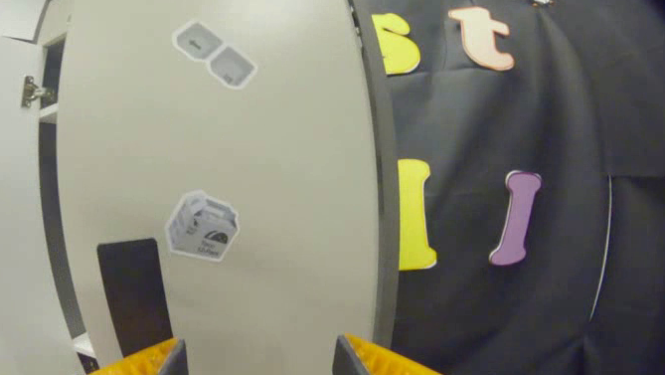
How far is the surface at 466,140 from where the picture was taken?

Approximately 79 cm

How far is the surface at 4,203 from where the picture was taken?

Approximately 26 cm

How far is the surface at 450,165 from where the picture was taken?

Approximately 80 cm

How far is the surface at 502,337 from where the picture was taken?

Approximately 80 cm

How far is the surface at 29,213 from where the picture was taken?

Approximately 30 cm

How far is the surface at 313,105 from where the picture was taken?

Approximately 25 cm

